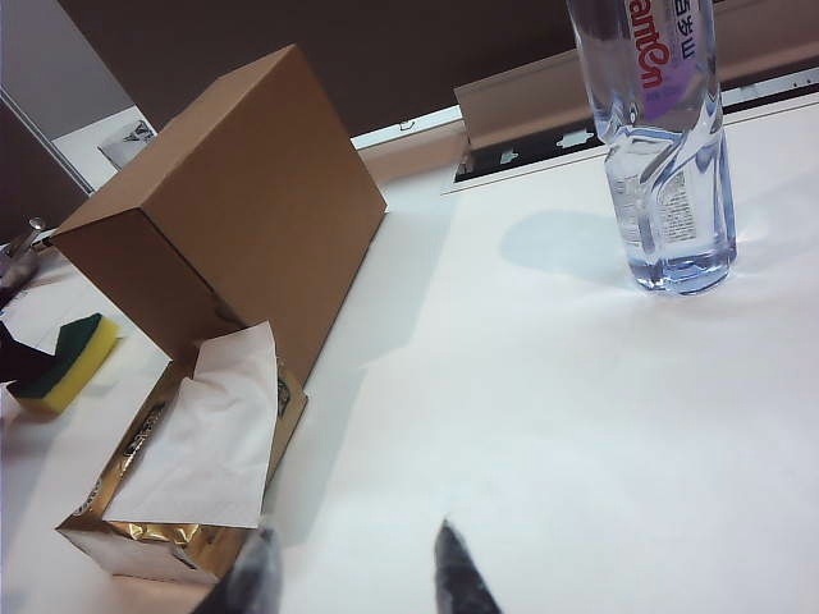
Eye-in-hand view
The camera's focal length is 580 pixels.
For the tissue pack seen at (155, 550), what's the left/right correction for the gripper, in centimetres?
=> left by 13.7
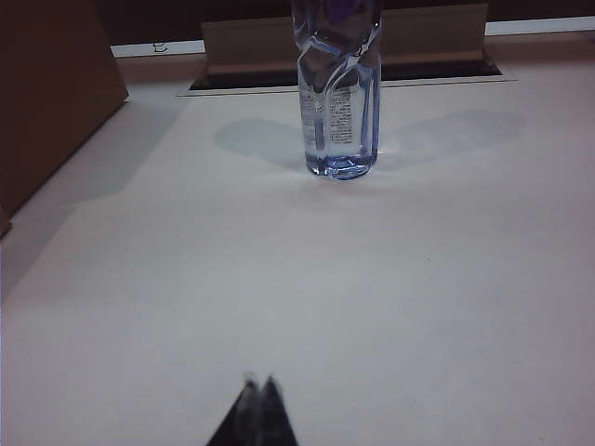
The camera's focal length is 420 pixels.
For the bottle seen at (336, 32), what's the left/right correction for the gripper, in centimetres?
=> right by 2.6
